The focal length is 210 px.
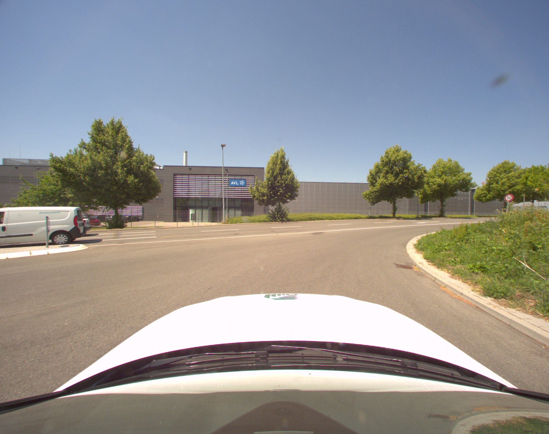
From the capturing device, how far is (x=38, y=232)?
369 inches

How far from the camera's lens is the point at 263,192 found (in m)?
22.8

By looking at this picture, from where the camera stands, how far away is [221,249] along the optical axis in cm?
870

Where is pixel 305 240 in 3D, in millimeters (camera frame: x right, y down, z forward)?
(1488, 1364, 11297)

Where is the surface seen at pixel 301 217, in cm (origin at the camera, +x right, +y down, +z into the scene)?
(335, 20, 2912)

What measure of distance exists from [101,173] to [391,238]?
2147 centimetres

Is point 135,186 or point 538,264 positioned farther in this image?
point 135,186

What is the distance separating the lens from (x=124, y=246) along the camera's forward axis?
963cm

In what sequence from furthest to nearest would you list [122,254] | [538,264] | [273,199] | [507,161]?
1. [507,161]
2. [273,199]
3. [122,254]
4. [538,264]

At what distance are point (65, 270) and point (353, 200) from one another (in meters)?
45.8

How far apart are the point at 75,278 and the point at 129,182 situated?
47.9 ft

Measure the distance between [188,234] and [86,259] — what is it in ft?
24.7

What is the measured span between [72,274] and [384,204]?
49858 mm

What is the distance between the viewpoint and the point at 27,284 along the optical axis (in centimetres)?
447

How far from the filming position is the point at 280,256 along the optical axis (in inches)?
288

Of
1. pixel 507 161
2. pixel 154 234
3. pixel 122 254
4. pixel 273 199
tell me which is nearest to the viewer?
pixel 122 254

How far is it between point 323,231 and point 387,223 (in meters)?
10.5

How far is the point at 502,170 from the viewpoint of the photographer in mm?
37497

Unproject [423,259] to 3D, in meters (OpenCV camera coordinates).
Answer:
(4.74, 1.39, 6.69)

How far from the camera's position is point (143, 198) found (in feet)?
66.5

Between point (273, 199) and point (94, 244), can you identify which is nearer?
point (94, 244)

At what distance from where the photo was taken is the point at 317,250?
8.55 m
